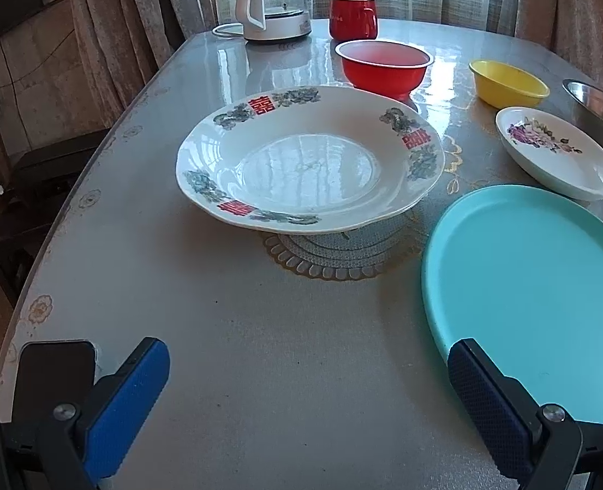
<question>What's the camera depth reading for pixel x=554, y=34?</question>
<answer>It's about 27.9 inches away.</answer>
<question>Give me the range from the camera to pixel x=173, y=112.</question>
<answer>About 14.7 inches from the camera.</answer>
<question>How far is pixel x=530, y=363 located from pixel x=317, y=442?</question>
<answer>Close to 4.9 inches.</answer>
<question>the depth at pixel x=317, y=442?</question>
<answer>I'd estimate 5.4 inches.</answer>
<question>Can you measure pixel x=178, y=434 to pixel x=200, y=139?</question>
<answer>I get 8.4 inches.</answer>
